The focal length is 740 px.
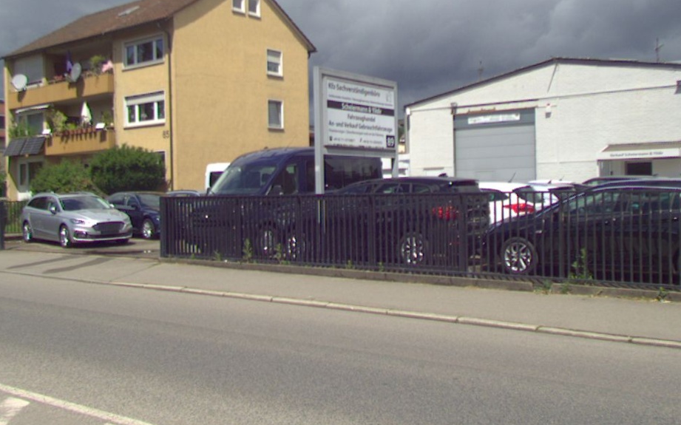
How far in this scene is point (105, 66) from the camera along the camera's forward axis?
1503 inches

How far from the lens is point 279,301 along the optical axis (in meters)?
10.7

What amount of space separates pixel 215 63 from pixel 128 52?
4.59 metres

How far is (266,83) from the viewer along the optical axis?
38103 millimetres

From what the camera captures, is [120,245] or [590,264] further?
[120,245]

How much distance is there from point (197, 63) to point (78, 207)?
1366cm

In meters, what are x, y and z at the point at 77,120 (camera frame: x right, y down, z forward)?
(-14.50, -4.92, 39.89)

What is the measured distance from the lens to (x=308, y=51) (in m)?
41.1

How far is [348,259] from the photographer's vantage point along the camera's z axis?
12.7 metres

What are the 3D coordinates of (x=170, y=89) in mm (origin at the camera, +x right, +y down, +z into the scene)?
(-7783, -5491, 33219)

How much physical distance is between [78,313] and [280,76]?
30675 mm

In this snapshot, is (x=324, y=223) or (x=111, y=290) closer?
(x=111, y=290)

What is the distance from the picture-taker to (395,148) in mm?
15709

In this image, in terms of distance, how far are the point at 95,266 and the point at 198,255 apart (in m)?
2.35

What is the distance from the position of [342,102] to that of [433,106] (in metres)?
21.6

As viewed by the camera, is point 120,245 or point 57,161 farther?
point 57,161

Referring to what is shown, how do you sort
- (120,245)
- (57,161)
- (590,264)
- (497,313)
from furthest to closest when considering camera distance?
(57,161) > (120,245) > (590,264) > (497,313)

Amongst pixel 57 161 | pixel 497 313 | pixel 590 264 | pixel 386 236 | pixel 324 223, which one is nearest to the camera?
pixel 497 313

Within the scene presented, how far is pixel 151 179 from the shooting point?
31.9 metres

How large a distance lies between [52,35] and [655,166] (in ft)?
112

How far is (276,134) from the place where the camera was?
3870 cm

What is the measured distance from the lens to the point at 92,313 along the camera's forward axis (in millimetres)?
9686

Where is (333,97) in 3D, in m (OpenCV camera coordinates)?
(-0.14, -2.13, 13.95)
